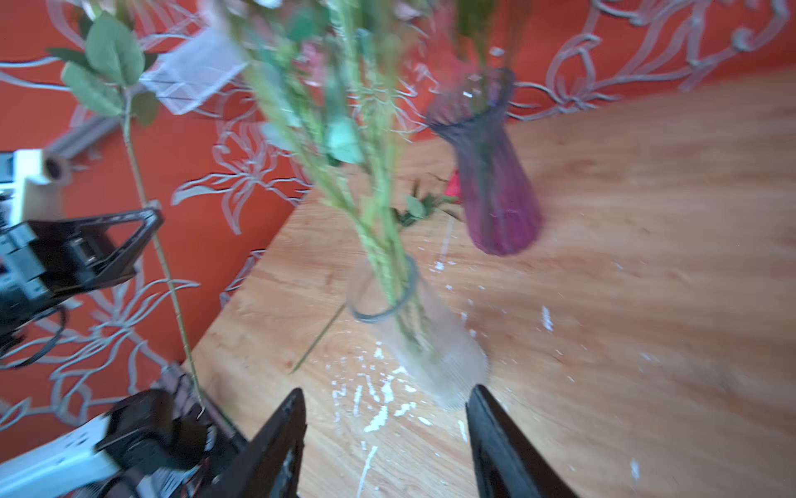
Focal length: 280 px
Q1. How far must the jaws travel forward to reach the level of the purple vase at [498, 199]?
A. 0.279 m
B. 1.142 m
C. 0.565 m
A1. A

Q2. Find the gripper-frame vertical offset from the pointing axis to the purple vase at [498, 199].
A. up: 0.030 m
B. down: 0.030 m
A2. B

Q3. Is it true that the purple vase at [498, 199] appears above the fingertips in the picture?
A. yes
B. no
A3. A

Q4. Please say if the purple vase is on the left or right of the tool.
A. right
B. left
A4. A

